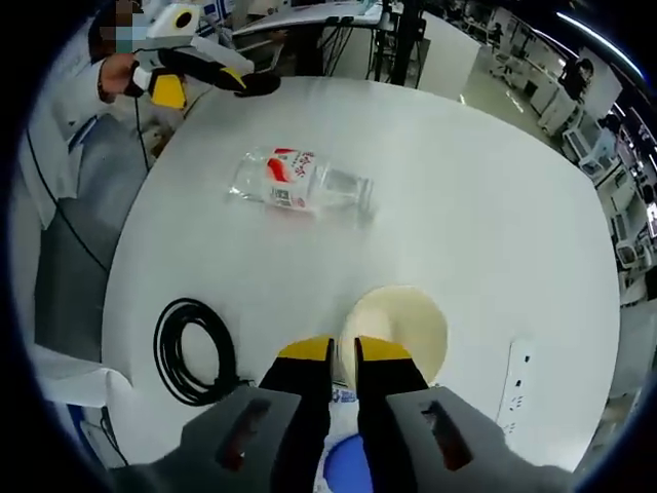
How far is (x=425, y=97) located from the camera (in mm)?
341

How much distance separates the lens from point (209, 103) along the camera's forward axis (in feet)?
1.083

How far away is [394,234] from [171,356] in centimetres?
28.2

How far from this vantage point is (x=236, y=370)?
6.40 inches

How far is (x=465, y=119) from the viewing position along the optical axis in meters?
0.320

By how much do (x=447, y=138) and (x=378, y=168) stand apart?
0.150m

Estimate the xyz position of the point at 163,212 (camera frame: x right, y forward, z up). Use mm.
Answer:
(-247, 229, 39)

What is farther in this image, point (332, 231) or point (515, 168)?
point (515, 168)

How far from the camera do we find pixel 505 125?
33.6 cm

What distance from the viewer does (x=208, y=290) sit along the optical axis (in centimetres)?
19.4

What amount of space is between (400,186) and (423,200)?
32mm

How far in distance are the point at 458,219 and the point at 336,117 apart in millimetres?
229

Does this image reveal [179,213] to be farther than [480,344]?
Yes

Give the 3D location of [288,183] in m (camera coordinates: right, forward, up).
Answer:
(-0.045, 0.184, 0.050)

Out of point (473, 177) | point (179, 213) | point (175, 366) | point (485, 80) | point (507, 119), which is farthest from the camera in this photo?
point (485, 80)

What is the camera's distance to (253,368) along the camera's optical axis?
0.549 ft

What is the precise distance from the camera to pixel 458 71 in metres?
1.123

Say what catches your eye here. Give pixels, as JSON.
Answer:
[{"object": "coiled black cable", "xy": [190, 348]}, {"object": "white power strip", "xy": [518, 390]}, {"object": "paper cup", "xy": [406, 325]}]
